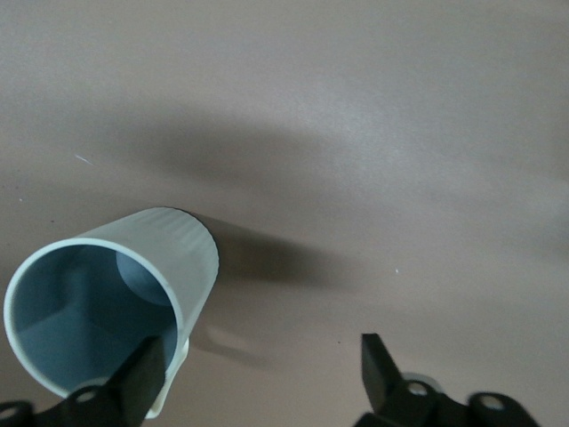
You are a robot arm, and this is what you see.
- How far apart are point (339, 280) and point (368, 137) in real space, point to point, in millimetres?
- Just about 101 millimeters.
- How far apart are point (461, 84) and point (333, 329) in real space, point to point, in millimetres?
- Just about 187 millimeters.
- How far apart are point (404, 79) and point (19, 298) in real space, point to point, in millimetres?
- Just about 242 millimeters.
